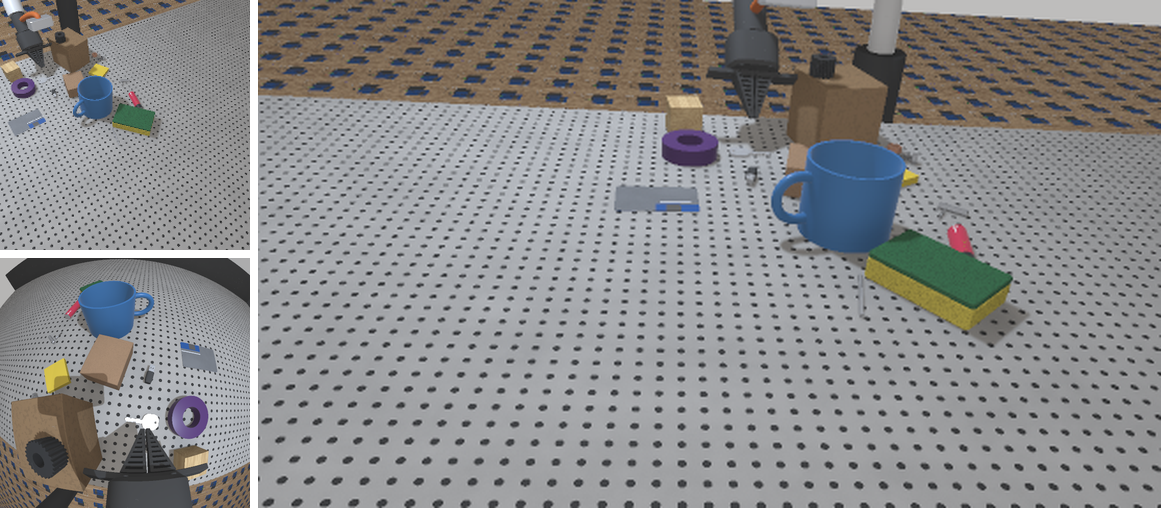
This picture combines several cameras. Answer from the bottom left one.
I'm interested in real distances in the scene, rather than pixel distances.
1. Please determine how far apart the point at [87, 317] and the point at [127, 305] are. Reply in plain English.
Straight-line distance, the point at [87, 317] to the point at [127, 305]: 62 mm.
2. Please determine how far apart the tile at [57, 375] and the plug at [149, 374] are. Reply in plain English.
Straight-line distance, the tile at [57, 375] to the plug at [149, 374]: 155 mm.
3. Please determine how far apart the gear at [49, 455] and the cube at [190, 458] are. Reply in plain English.
Straight-line distance, the gear at [49, 455] to the cube at [190, 458]: 154 mm.
4. Please determine how far apart the point at [75, 400] and the key at [146, 421] are. Reply in plain English.
Straight-line distance, the point at [75, 400] to the key at [146, 421]: 103 mm.
